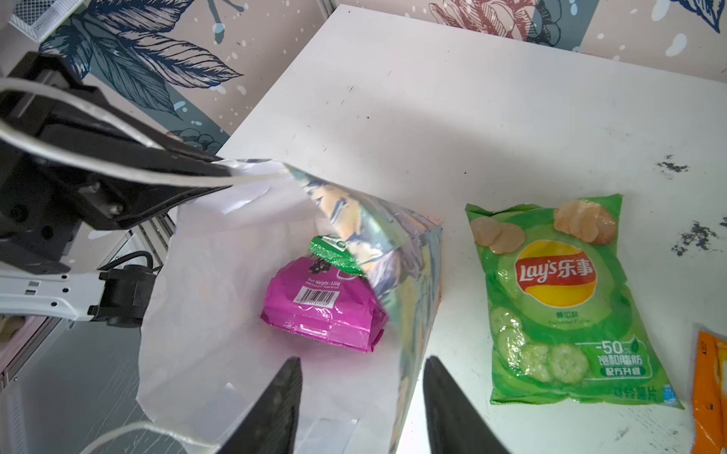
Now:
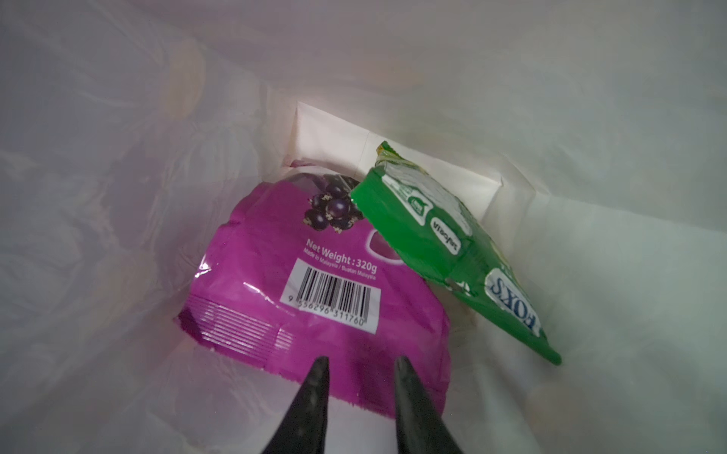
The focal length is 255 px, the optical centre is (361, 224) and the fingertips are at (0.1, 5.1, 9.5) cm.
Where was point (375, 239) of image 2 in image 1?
[340, 272]
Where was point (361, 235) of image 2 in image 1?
[334, 271]
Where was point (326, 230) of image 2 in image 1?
[319, 273]
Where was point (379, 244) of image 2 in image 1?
[342, 273]
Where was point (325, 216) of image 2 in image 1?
[320, 267]
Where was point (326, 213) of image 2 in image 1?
[320, 265]
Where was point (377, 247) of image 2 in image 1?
[341, 274]
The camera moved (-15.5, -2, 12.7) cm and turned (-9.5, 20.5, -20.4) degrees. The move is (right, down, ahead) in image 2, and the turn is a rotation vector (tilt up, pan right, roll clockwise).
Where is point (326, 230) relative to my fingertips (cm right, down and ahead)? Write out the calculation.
Match in image 1: (319, 273)
Lens distortion: small
Corrected for the turn = (319, 273) rotated by (9.5, -20.5, 20.4) degrees = (208, 197)
Parallax in x = 208 - 326 = -118 px
Pixels from centre = 208 - 361 = -153 px
Depth = (focal length * move right - pixels from centre * move ahead) / parallax = (255 * (-15.5) - (-153) * 12.7) / (-118) = (-3952.5 - (-1943.1)) / (-118) = -2009.4 / (-118) = 17.0 cm
Right of the camera = (x - centre x) * depth / focal length = (326 - 361) * 17.0 / 255 = -2.3 cm
Down from the camera = (y - centre y) * depth / focal length = (230 - 224) * 17.0 / 255 = 0.4 cm
Offset = (right, down, depth) - fingertips = (-2.3, 0.4, 17.0) - (0.1, 5.1, 9.5) = (-2.4, -4.7, 7.5) cm
Between the fingers? no
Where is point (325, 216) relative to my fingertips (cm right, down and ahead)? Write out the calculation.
Match in image 1: (320, 267)
Lens distortion: small
Corrected for the turn = (320, 267) rotated by (9.5, -20.5, 20.4) degrees = (212, 191)
Parallax in x = 212 - 325 = -113 px
Pixels from centre = 212 - 361 = -149 px
Depth = (focal length * move right - pixels from centre * move ahead) / parallax = (255 * (-15.5) - (-149) * 12.7) / (-113) = (-3952.5 - (-1892.3)) / (-113) = -2060.2 / (-113) = 18.2 cm
Right of the camera = (x - centre x) * depth / focal length = (325 - 361) * 18.2 / 255 = -2.6 cm
Down from the camera = (y - centre y) * depth / focal length = (216 - 224) * 18.2 / 255 = -0.6 cm
Offset = (right, down, depth) - fingertips = (-2.6, -0.6, 18.2) - (0.1, 5.1, 9.5) = (-2.7, -5.7, 8.7) cm
Between the fingers? no
